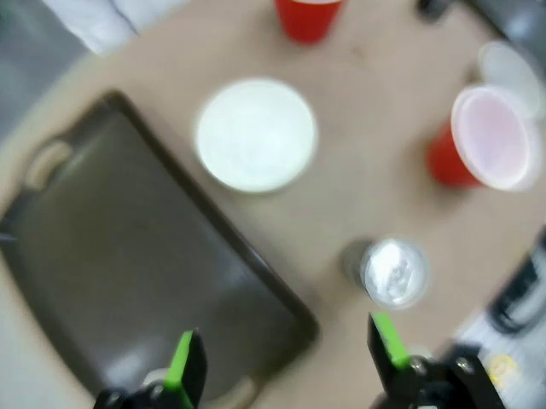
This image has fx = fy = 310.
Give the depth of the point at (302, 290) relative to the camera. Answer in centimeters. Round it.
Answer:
32
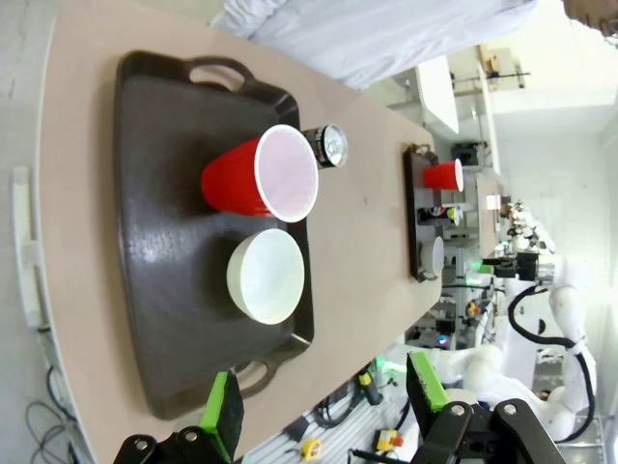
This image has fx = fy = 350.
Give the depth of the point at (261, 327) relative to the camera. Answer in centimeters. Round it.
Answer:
49
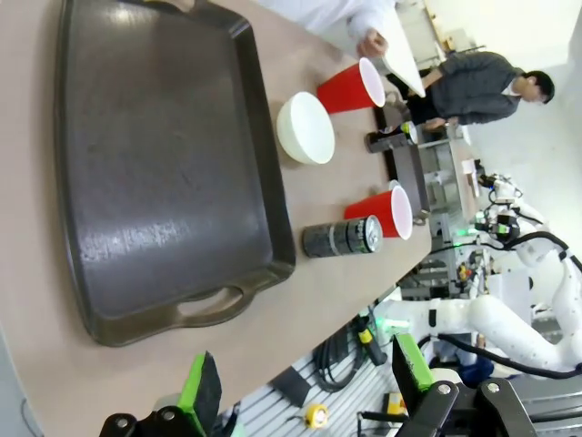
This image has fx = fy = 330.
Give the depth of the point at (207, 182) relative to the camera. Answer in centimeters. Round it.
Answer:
39
